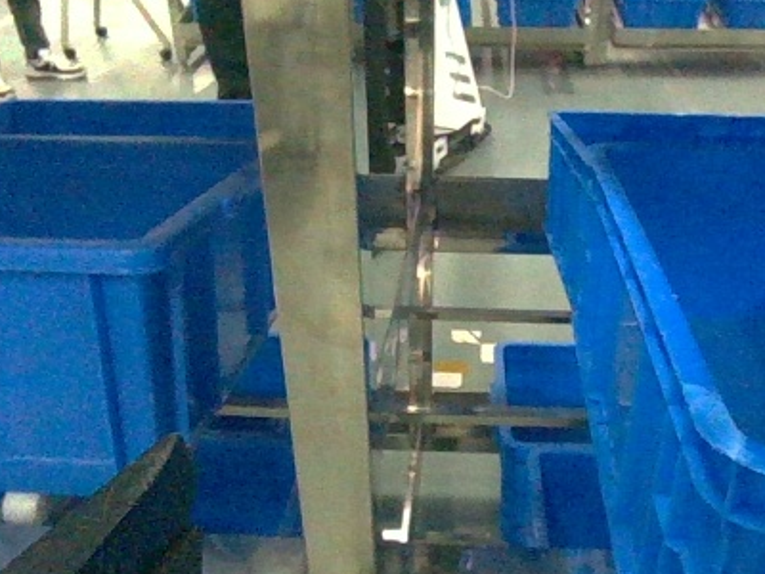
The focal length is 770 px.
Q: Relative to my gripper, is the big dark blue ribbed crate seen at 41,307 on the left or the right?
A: Left.
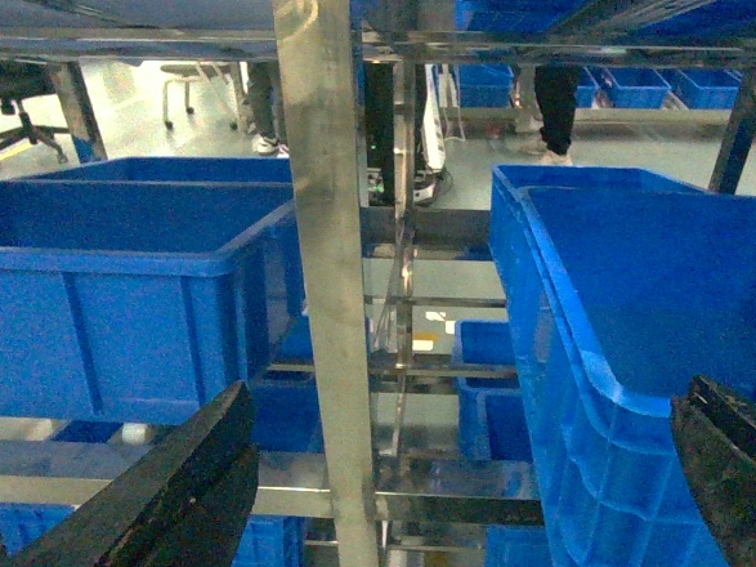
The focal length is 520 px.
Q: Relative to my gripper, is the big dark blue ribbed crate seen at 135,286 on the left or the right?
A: Left.
